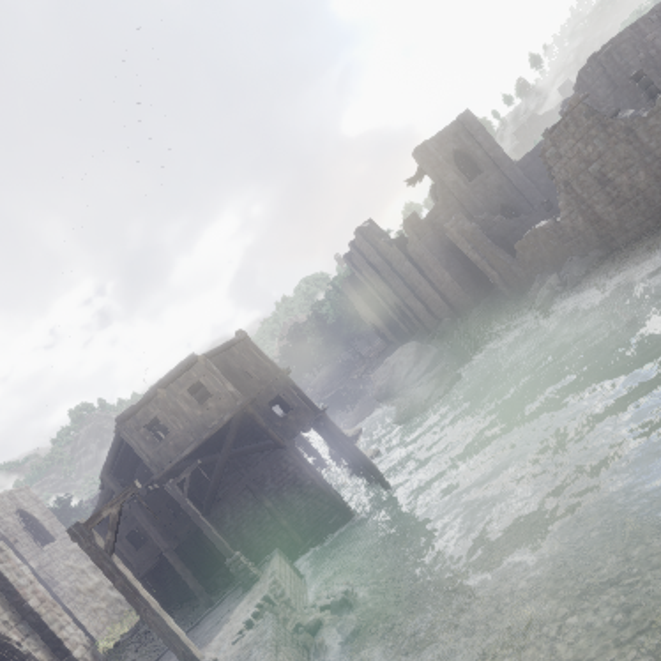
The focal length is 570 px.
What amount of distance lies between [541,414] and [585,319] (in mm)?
8342

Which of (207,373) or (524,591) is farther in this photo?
(207,373)

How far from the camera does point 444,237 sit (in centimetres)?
4587

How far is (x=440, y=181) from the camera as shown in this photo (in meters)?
46.7

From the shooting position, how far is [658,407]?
1386 cm

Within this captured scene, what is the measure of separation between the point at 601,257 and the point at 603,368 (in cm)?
1366

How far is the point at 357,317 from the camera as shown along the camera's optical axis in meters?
78.1

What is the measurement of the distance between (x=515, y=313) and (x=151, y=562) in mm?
26806

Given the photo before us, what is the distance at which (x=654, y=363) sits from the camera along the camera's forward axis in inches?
645

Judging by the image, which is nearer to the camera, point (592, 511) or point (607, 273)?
point (592, 511)

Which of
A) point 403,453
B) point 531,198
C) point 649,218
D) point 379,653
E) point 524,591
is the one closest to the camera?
point 524,591

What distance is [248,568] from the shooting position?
19.9m

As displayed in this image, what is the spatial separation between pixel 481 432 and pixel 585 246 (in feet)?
47.5

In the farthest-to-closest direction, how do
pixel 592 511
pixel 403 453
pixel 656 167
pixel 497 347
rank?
pixel 497 347
pixel 403 453
pixel 656 167
pixel 592 511

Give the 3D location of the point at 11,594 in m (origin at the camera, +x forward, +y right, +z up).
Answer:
(16.39, -9.26, -7.75)

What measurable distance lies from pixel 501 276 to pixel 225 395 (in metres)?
23.7

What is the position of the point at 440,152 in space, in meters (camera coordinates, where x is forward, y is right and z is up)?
(47.22, 9.20, 14.45)

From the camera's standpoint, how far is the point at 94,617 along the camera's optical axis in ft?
107

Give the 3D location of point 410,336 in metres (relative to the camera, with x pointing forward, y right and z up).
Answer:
(64.70, 9.37, -0.89)

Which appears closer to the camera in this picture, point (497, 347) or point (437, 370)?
point (497, 347)

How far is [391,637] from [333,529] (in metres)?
13.5

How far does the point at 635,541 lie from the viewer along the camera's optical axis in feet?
32.1

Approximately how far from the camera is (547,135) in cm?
2877
